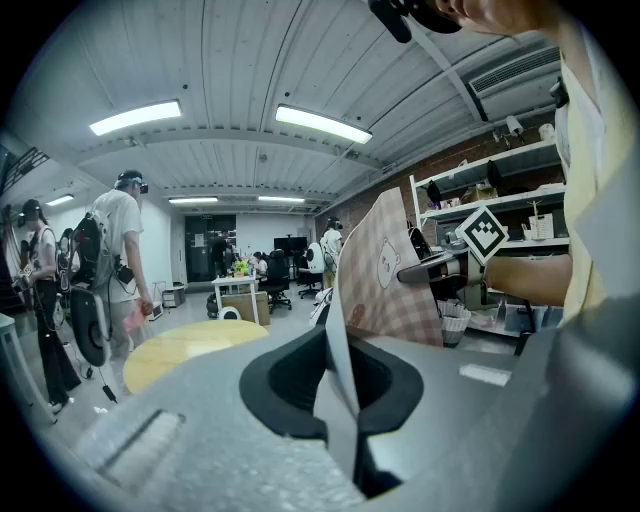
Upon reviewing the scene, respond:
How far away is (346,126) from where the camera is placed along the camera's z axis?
4.693ft

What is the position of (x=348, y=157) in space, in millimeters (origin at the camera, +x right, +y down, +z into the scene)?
(488, -1745, 2461)

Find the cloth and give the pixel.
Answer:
[385,263]

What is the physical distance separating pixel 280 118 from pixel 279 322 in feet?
8.90

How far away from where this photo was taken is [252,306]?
6.735 feet

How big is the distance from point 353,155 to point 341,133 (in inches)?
42.56

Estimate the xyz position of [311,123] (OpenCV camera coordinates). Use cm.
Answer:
(-11.3, -143.7, 136.6)

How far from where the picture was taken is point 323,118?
1.30 meters

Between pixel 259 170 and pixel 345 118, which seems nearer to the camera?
pixel 345 118

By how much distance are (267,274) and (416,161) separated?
3.62 m

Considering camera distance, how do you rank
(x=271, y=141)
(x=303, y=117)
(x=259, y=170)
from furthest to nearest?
(x=259, y=170) → (x=271, y=141) → (x=303, y=117)

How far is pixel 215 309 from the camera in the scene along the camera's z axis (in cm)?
228.0

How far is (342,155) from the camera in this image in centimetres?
236.6

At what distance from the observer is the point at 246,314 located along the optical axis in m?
2.01

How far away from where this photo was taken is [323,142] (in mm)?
2224

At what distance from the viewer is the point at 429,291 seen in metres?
0.22

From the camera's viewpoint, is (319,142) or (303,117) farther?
(319,142)

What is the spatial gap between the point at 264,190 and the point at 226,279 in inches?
101.70
